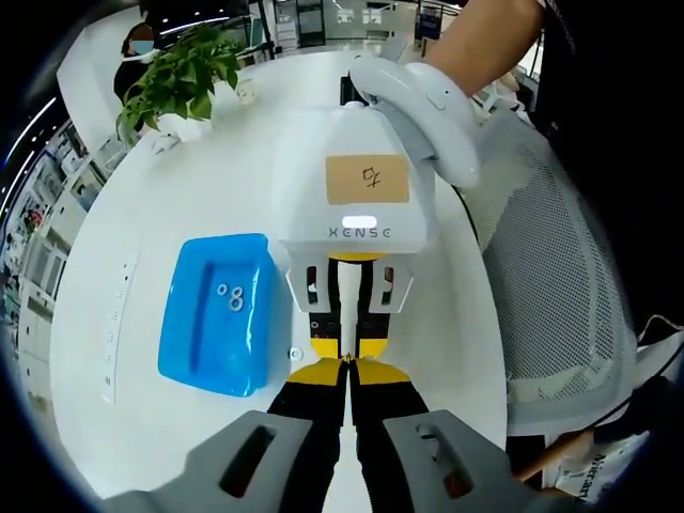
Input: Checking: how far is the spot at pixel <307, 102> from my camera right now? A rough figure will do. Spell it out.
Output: five hundred nineteen millimetres
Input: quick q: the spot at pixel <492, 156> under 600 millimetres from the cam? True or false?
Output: true
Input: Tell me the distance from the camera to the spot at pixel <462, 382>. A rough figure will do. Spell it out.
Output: one hundred ninety-four millimetres
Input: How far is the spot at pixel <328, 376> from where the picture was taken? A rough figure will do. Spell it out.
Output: eighty-eight millimetres
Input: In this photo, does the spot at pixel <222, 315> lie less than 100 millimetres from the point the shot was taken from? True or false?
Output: false
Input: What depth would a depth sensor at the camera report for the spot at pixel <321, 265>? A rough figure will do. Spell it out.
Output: one hundred forty-five millimetres
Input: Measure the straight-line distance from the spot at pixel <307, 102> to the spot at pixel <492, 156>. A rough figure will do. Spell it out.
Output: five hundred millimetres
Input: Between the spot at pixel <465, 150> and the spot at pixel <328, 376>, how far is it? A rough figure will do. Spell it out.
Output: one hundred four millimetres
